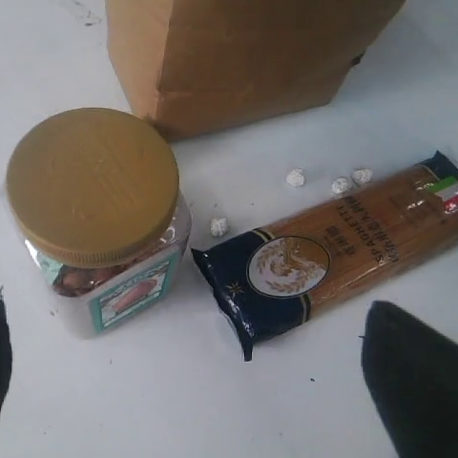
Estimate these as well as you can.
Q: Is my end effector aligned on the jar inside 2.5 centimeters?
A: no
Q: Robot, how far forward along the approach axis is the jar from your fingertips (centimetres)? Number only.
A: 13.1
Q: Robot, how far are your fingertips from the spaghetti packet (centimetres)? Number only.
A: 31.3
